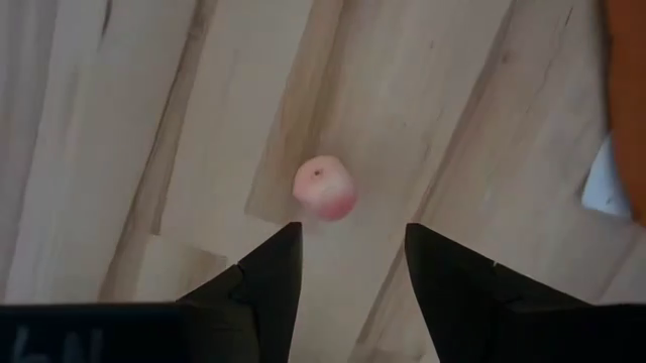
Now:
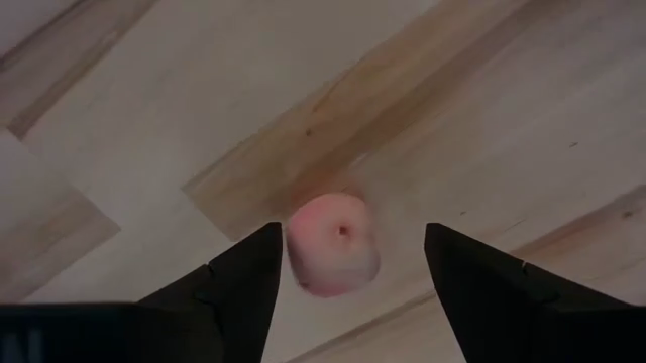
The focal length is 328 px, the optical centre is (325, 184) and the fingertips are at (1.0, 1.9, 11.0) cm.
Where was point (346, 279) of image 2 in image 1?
[340, 201]
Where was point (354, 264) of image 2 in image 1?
[337, 188]
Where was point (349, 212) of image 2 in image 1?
[320, 163]
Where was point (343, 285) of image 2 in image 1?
[342, 206]
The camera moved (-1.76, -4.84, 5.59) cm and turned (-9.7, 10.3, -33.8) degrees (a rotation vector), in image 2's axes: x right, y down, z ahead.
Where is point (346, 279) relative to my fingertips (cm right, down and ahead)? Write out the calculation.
Same point in image 1: (340, 201)
Lens distortion: small
Corrected for the turn = (340, 201) rotated by (9.7, -10.3, 33.8) degrees = (288, 137)
Disparity in y = 137 − 279 = -142 px
Pixels from centre = 137 − 184 = -47 px
Depth = (focal length × move down − pixels from centre × move ahead) ÷ disparity = (328 × (-4.84) − (-47) × 5.59) ÷ (-142) = (-1587.52 − (-262.73)) ÷ (-142) = -1324.79 ÷ (-142) = 9.3 cm
Right of the camera = (x − centre x) × depth ÷ focal length = (346 − 325) × 9.3 ÷ 328 = 0.6 cm
Down from the camera = (y − centre y) × depth ÷ focal length = (279 − 184) × 9.3 ÷ 328 = 2.7 cm
Offset = (right, down, depth) − fingertips = (0.6, 2.7, 9.3) − (1.0, 1.9, 11.0) = (-0.4, 0.8, -1.7) cm
Is that point where the fingertips would close? yes
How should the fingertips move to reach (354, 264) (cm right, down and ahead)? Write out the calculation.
Same point in image 1: (337, 188)
Lens distortion: small
Corrected for the turn = (337, 188) rotated by (9.7, -10.3, 33.8) degrees = (293, 124)
Disparity in y = 124 − 264 = -140 px
Pixels from centre = 124 − 184 = -60 px
Depth = (focal length × move down − pixels from centre × move ahead) ÷ disparity = (328 × (-4.84) − (-60) × 5.59) ÷ (-140) = (-1587.52 − (-335.4)) ÷ (-140) = -1252.12 ÷ (-140) = 8.9 cm
Right of the camera = (x − centre x) × depth ÷ focal length = (354 − 325) × 8.9 ÷ 328 = 0.8 cm
Down from the camera = (y − centre y) × depth ÷ focal length = (264 − 184) × 8.9 ÷ 328 = 2.2 cm
Offset = (right, down, depth) − fingertips = (0.8, 2.2, 8.9) − (1.0, 1.9, 11.0) = (-0.2, 0.3, -2.1) cm
Is that point where the fingertips would close? yes
